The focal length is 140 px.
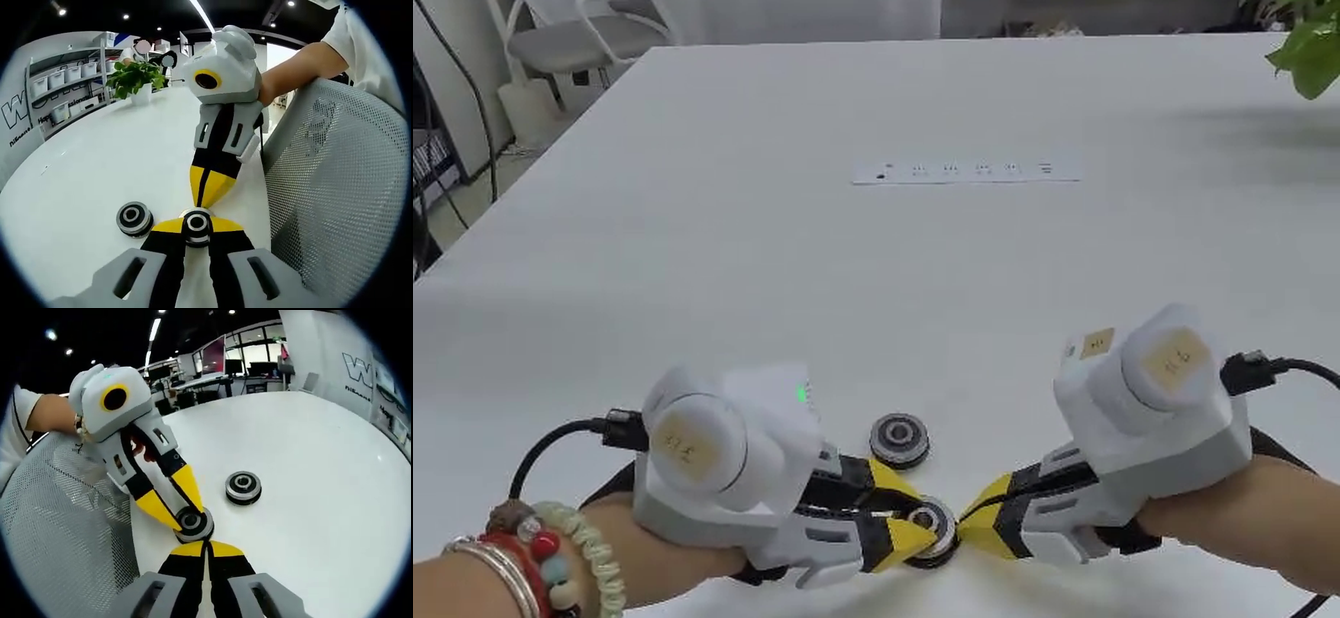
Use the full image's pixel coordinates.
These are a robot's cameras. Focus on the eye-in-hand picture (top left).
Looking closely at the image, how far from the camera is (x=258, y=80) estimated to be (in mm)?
121

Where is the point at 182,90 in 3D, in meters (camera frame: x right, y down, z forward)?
(-0.208, -0.657, 1.218)

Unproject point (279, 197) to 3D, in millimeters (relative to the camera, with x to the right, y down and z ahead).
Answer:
(112, 60, 173)

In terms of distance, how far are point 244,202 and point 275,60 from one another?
6.103 meters

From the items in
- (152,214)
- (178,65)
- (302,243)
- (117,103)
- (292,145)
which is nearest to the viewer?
(302,243)

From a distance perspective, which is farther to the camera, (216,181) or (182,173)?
(182,173)

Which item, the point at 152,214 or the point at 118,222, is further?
the point at 152,214

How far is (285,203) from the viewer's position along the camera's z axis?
15.5 centimetres

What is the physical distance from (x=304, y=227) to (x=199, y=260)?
122mm

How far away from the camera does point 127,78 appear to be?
574mm

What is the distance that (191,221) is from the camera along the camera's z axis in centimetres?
12.5

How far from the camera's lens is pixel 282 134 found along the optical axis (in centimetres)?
22.3

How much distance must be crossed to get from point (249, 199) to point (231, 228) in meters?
0.093

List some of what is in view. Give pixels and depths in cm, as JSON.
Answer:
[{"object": "wheel", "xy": [197, 227], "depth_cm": 12.4}]

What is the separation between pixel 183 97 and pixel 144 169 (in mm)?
709

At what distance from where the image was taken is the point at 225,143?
0.151m

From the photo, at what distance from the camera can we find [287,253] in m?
0.102

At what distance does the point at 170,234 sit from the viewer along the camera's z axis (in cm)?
7.9
